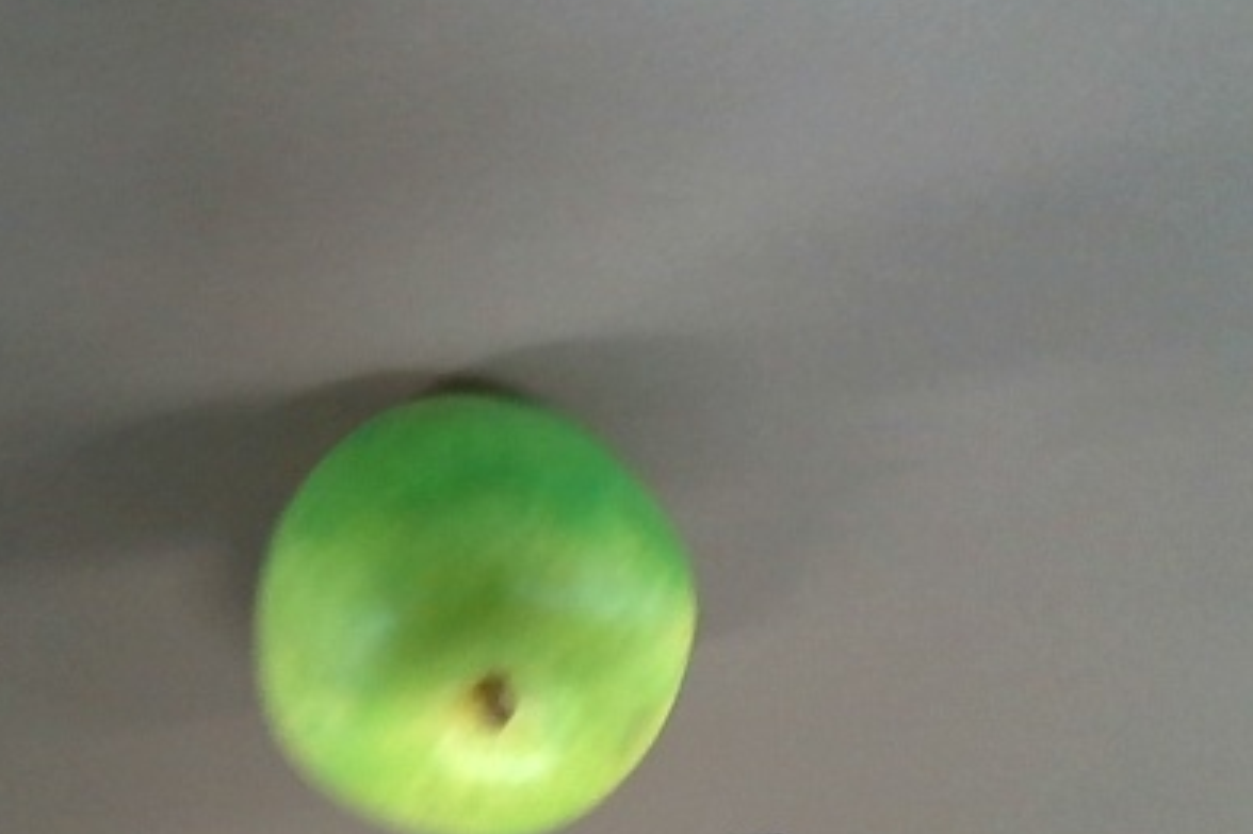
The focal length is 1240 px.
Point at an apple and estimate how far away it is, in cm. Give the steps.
Location: (481, 615)
Edges: (356, 813), (584, 432)
Span in pixels = sqrt((584 - 356)^2 + (813 - 432)^2) = 444 px
True span: about 8.2 cm
Distance = focal length * true span / span in pixels = 1240 * 8.2 / 444 = 22.9 cm
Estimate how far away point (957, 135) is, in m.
0.232
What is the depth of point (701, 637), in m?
0.282
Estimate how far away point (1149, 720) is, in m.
0.298
